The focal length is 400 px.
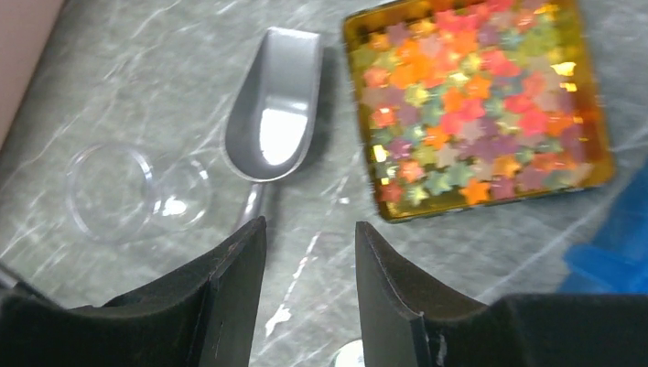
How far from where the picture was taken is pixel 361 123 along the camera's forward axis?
1.125 ft

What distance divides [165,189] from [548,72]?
14.66 inches

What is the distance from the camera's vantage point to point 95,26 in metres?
0.436

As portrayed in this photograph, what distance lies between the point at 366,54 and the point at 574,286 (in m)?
0.251

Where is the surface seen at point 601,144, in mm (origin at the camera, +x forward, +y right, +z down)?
(279, 197, -28)

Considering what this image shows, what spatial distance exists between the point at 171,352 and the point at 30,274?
1.680ft

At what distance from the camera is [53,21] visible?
0.439 metres

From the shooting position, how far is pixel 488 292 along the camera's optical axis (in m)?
0.339

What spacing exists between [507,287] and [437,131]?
0.476 feet

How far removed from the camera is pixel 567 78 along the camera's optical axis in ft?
1.021

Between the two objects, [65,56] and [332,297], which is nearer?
[332,297]

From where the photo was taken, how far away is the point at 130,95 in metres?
0.425

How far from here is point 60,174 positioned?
44.7 centimetres

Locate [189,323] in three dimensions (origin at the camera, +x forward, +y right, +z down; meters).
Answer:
(0.069, -0.023, 0.024)

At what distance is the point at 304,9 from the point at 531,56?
0.207 m

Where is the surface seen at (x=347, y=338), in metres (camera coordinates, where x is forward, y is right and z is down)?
(0.367, 0.021, 0.142)

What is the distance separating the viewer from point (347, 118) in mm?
368

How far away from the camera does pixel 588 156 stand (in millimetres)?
304

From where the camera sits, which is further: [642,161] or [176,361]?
[642,161]

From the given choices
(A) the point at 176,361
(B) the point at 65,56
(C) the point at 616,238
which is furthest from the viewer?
(B) the point at 65,56

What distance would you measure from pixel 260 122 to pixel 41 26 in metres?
0.271

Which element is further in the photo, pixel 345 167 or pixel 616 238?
pixel 345 167

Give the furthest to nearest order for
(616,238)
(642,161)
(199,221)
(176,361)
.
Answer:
(199,221) > (642,161) > (616,238) > (176,361)
